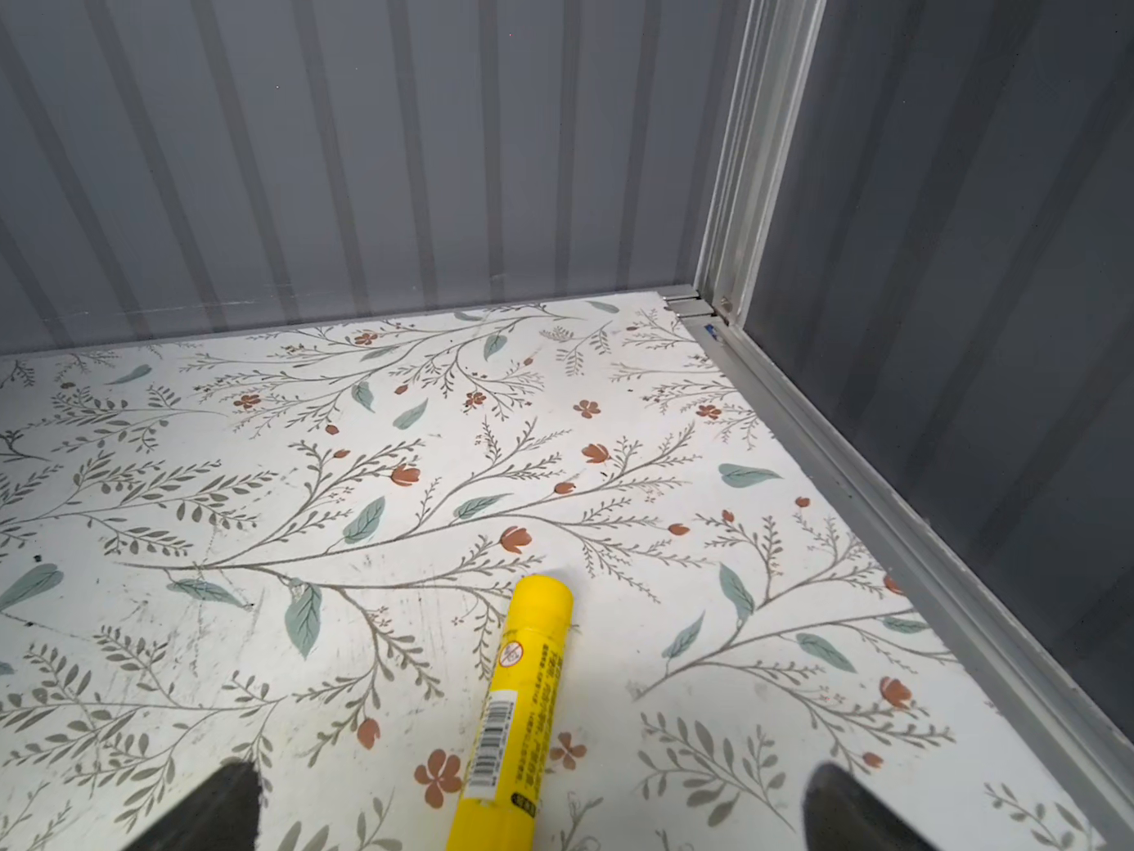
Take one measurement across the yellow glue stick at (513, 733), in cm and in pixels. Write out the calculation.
Real size ≈ 2.3 cm
Edges: (481, 726), (549, 741)
Apparent size = √((549 - 481)² + (741 - 726)²) = 70 px
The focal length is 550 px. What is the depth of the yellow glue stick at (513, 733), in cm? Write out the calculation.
Distance from the camera = focal length × real size / apparent size = 550 × 2.3 / 70 = 18.1 cm
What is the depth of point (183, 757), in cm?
19.3
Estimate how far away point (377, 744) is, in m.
0.198
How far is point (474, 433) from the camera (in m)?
0.323
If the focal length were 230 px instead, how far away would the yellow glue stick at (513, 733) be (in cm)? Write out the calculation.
Distance from the camera = focal length × real size / apparent size = 230 × 2.3 / 70 = 7.6 cm
